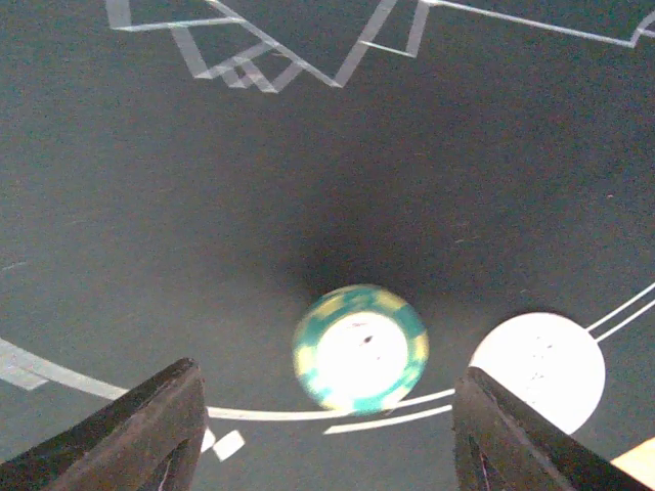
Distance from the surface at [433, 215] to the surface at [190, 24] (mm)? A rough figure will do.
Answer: 99mm
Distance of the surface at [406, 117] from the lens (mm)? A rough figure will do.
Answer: 131mm
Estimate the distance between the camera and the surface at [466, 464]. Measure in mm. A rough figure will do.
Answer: 84mm
